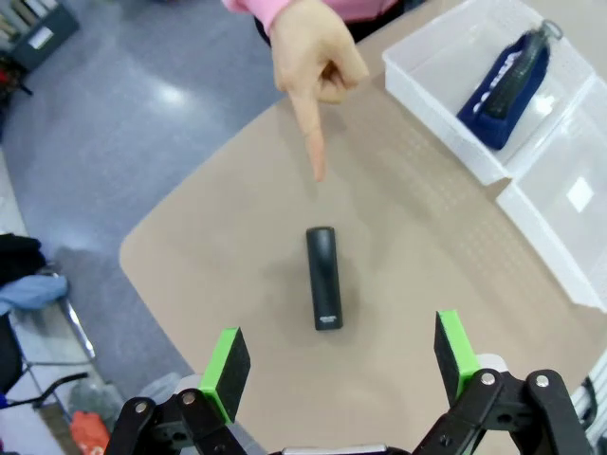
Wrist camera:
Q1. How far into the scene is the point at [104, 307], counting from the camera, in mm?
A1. about 1362 millimeters

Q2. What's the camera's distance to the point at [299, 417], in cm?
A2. about 37.8 centimeters

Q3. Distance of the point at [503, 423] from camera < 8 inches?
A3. yes

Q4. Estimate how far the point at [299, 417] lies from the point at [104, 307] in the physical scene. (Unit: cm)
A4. about 134.0 centimeters

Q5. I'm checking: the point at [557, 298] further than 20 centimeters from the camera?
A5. yes

